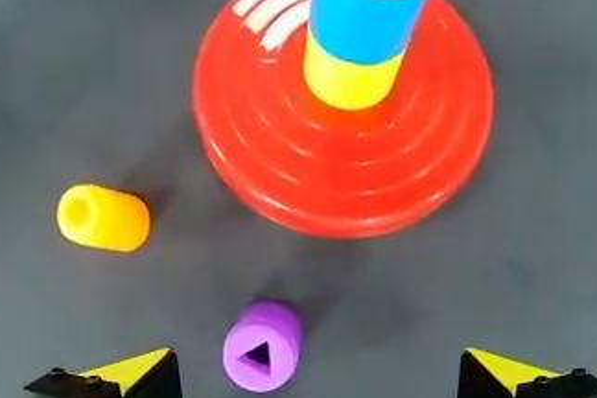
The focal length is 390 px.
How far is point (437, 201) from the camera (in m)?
0.19
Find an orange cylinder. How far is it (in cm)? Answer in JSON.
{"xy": [104, 218], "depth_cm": 15.7}
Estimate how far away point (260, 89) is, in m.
0.19
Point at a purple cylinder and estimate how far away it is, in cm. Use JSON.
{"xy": [264, 343], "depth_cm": 15.9}
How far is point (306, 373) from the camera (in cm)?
19.8
